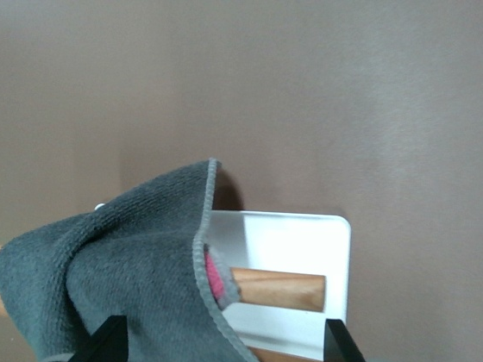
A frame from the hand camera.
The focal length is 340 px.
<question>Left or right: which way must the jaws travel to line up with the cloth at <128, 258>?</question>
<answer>Pretty sure it's left.</answer>
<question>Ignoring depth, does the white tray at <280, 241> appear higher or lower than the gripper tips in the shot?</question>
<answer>The white tray at <280, 241> is higher in the shot.</answer>
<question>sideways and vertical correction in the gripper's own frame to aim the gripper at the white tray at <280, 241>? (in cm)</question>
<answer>Shift 3.6 centimetres right and 2.8 centimetres up.</answer>
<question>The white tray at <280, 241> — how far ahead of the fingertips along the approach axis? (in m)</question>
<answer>Roughly 0.106 metres.</answer>
